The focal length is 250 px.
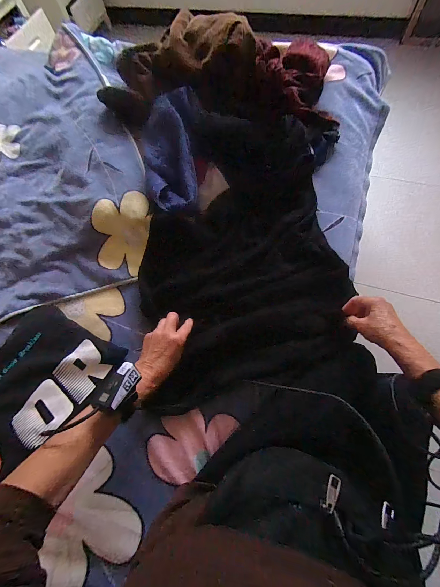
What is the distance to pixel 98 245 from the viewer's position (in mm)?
601

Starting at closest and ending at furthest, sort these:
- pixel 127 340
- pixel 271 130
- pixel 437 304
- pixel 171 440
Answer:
1. pixel 171 440
2. pixel 127 340
3. pixel 271 130
4. pixel 437 304

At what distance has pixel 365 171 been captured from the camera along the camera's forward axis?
70.6cm

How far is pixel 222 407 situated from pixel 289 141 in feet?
2.05

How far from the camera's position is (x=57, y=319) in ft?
1.73

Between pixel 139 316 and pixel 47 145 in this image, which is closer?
pixel 139 316

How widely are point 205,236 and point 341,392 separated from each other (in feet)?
1.39

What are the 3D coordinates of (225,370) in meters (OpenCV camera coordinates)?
(0.011, 0.157, 0.517)

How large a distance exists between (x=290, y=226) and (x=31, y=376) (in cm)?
60.9

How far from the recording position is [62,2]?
5.692ft

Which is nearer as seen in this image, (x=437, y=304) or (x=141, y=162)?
(x=141, y=162)

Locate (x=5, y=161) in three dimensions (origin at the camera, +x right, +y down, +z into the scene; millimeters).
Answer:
(-622, -381, 732)

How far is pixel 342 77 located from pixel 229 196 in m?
0.58

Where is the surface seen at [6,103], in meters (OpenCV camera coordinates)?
(-0.700, -0.622, 0.831)

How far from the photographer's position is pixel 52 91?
0.77m

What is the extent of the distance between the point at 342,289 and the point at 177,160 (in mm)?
457

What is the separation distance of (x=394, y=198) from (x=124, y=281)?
1793mm

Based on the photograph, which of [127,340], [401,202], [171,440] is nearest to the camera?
[171,440]

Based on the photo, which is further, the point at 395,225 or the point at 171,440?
the point at 395,225

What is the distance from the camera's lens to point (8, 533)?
24.3 cm

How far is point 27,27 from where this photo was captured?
137.7cm

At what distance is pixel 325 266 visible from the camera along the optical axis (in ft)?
1.77

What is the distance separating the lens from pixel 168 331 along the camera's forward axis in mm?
465
